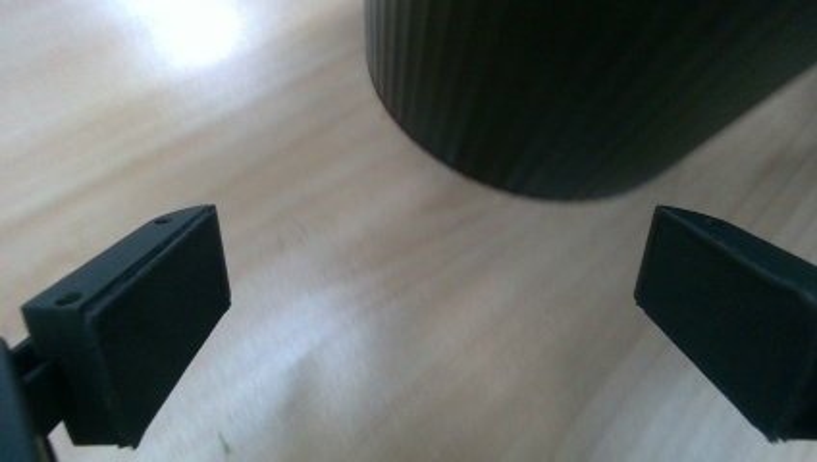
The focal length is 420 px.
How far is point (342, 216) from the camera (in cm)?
19.1
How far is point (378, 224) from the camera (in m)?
0.192
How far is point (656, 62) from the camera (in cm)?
12.3
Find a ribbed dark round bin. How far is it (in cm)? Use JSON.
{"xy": [557, 95], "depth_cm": 14.2}
